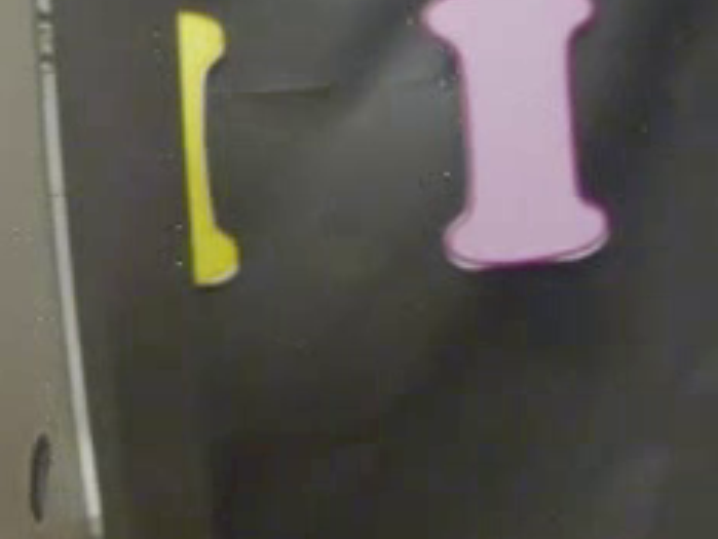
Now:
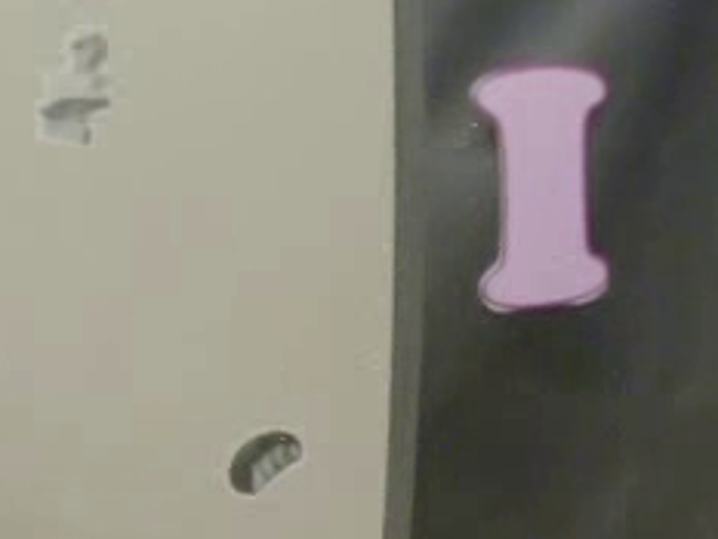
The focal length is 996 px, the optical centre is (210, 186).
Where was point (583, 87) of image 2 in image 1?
[563, 5]
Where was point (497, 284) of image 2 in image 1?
[465, 238]
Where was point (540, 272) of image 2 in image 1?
[519, 223]
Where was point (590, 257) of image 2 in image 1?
[582, 205]
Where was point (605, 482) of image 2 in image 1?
[622, 470]
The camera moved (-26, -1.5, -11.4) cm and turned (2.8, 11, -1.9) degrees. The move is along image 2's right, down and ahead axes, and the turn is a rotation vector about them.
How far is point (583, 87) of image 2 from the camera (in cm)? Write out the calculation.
In image 1: (563, 5)
Lens distortion: too large to triangulate
Depth ≈ 109.9 cm
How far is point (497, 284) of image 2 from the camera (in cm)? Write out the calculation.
In image 1: (465, 238)
Lens distortion: too large to triangulate
Depth ≈ 109.6 cm
